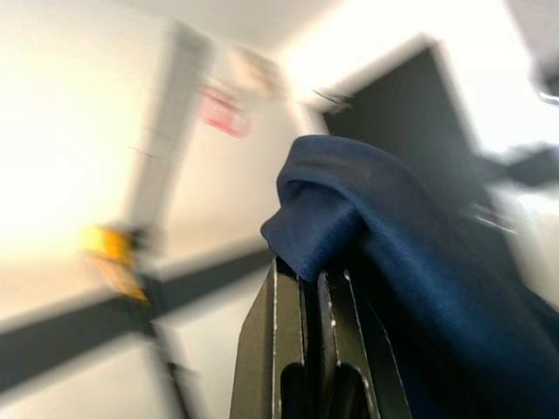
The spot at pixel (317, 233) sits 7.9 centimetres from the camera.
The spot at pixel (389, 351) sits 6.6 centimetres from the camera.
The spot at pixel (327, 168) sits 8.9 centimetres from the camera.
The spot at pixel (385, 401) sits 6.1 centimetres from the camera.
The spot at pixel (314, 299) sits 7.5 centimetres from the camera.
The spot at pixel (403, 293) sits 7.6 centimetres from the camera.
